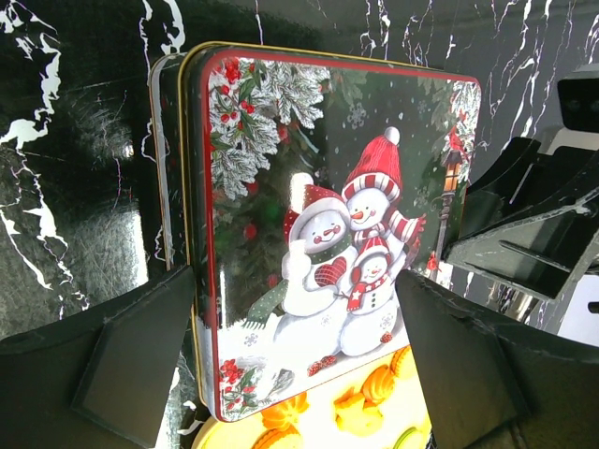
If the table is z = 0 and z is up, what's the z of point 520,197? 0.061 meters
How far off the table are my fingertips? 0.078 meters
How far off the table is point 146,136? 0.000 meters
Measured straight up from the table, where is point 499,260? 0.086 meters
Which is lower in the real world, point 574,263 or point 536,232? point 536,232
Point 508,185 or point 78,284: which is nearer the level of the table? point 78,284
